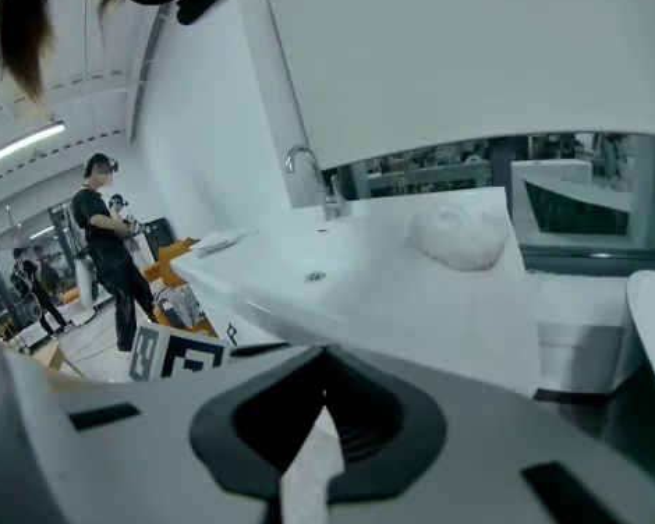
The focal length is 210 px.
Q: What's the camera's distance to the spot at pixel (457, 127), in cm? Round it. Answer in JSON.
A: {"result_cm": 51}
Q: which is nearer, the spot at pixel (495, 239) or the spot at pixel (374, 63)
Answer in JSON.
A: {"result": "spot at pixel (495, 239)"}
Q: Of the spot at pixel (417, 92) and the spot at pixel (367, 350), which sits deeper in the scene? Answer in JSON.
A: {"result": "spot at pixel (417, 92)"}
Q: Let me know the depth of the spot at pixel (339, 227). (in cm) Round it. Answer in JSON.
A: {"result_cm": 64}
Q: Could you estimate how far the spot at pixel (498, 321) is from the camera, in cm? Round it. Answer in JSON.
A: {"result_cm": 16}
